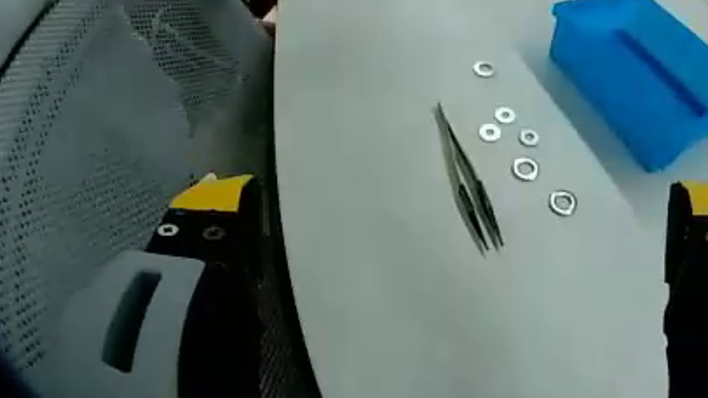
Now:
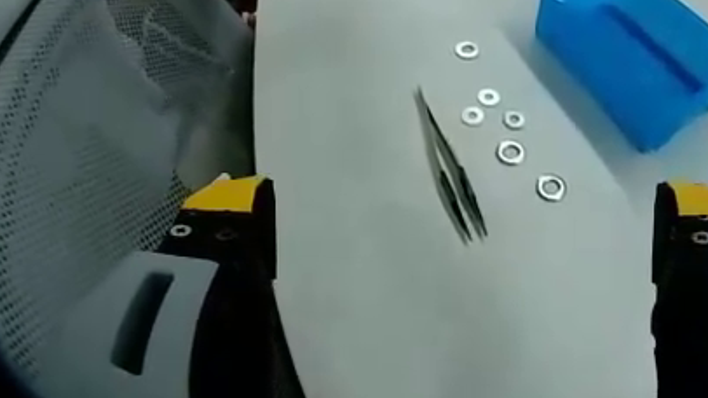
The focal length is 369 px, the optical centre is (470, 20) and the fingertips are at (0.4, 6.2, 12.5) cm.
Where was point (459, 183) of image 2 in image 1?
[477, 196]
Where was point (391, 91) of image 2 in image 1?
[411, 106]
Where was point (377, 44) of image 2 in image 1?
[397, 59]
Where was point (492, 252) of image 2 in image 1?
[506, 263]
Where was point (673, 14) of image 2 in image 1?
[681, 41]
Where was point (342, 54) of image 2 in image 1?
[363, 67]
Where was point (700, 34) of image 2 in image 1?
[705, 60]
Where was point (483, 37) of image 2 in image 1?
[500, 57]
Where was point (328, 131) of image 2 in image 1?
[349, 143]
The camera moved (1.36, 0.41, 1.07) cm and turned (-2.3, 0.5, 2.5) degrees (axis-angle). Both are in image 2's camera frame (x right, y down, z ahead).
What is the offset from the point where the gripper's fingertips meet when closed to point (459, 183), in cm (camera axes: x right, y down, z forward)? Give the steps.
Match in image 1: (477, 196)
Lens distortion: too large to triangulate
Depth by eye ≈ 21.4 cm
Right of the camera ≈ -0.6 cm
Down from the camera ≈ 10.1 cm
From the fingertips = (right, down, depth) − fingertips = (-0.6, 10.1, 21.4) − (0.4, 6.2, 12.5) = (-1.0, 3.9, 8.9) cm
If I closed now, would that point be between the fingertips? no
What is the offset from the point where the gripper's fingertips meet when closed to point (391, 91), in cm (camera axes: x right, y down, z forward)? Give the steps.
Match in image 1: (411, 106)
Lens distortion: small
Corrected for the turn = (411, 106) rotated by (2.3, -0.5, -2.5) degrees = (412, 93)
Disparity in x = 412 − 391 = 21 px
Pixels from centre = 412 − 470 = -58 px
Depth = (focal length × move right − pixels from centre × move ahead) ÷ disparity = (369 × 1.36 − (-58) × 1.07) ÷ 21 = (501.84 − (-62.06)) ÷ 21 = 563.9 ÷ 21 = 26.9 cm
Right of the camera ≈ -5.9 cm
Down from the camera ≈ 5.4 cm
From the fingertips = (right, down, depth) − fingertips = (-5.9, 5.4, 26.9) − (0.4, 6.2, 12.5) = (-6.3, -0.8, 14.4) cm
If I closed now, would that point be between the fingertips? no
